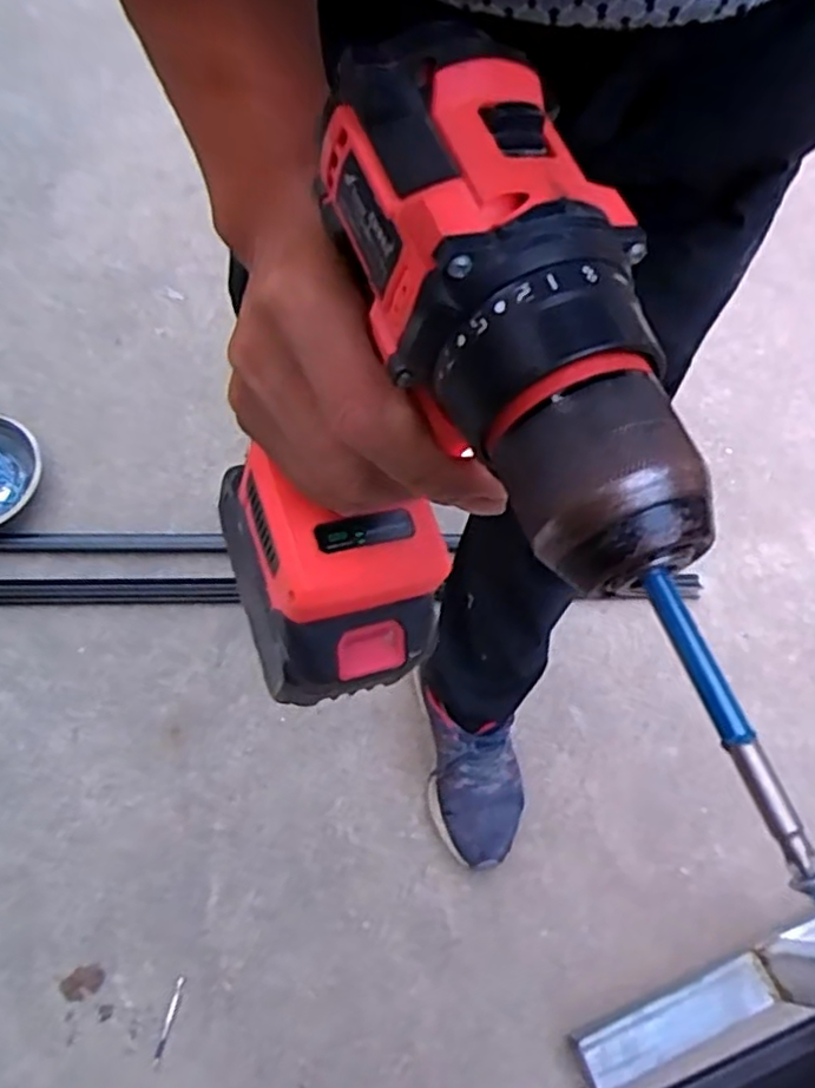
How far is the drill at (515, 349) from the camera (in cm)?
25.5
